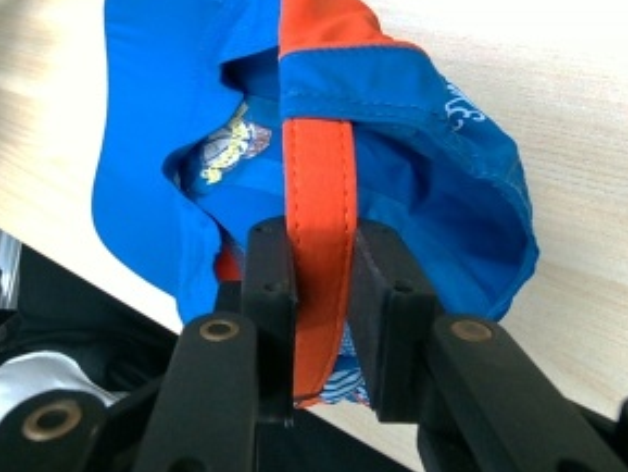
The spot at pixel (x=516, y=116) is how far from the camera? about 19.4 cm
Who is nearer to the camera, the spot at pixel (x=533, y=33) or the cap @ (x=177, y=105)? the spot at pixel (x=533, y=33)
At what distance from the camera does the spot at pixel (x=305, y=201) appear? about 10.3 cm
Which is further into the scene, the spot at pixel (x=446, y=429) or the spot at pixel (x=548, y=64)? the spot at pixel (x=548, y=64)
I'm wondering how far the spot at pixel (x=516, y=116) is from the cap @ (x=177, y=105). about 17.2 cm
